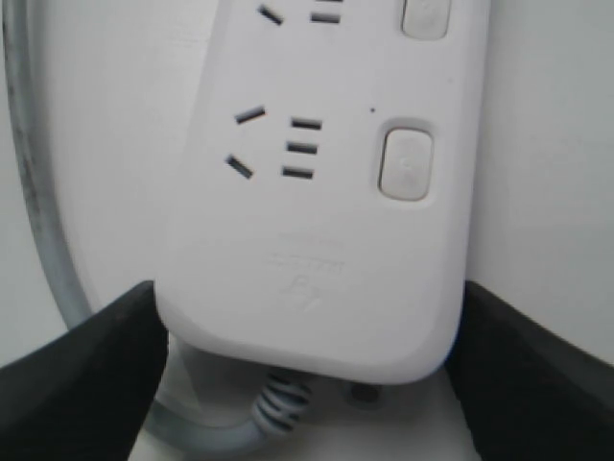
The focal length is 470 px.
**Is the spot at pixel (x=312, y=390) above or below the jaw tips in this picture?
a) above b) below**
b

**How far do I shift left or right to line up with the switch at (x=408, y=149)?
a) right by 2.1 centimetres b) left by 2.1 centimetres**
a

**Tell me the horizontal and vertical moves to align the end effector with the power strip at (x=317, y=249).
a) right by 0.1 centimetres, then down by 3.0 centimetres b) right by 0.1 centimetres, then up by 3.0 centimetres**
b

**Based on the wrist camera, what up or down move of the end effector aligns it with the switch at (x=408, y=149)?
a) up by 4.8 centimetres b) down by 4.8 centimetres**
a

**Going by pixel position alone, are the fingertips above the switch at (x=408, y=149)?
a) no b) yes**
a

